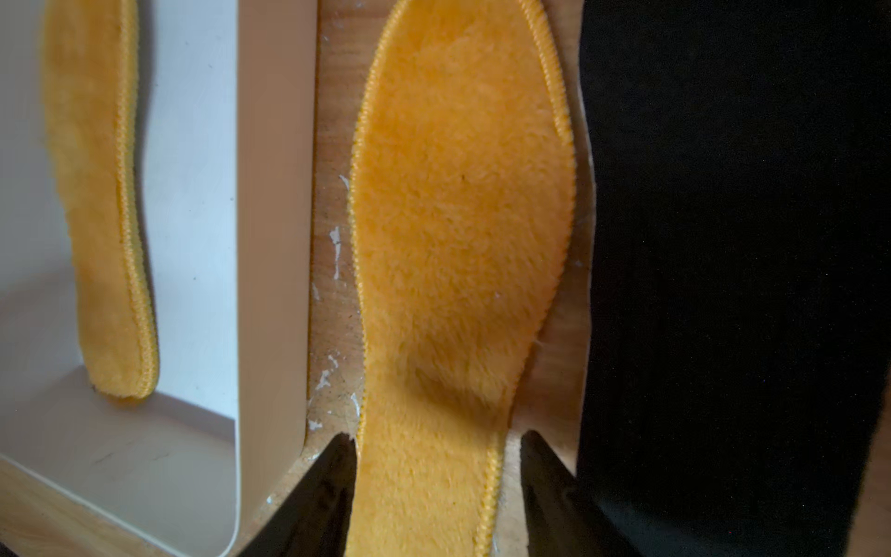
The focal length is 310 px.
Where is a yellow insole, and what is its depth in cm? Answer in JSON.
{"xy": [457, 216], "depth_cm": 11.0}
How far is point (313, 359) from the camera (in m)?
0.14
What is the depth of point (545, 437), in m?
0.11
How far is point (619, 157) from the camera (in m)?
0.09
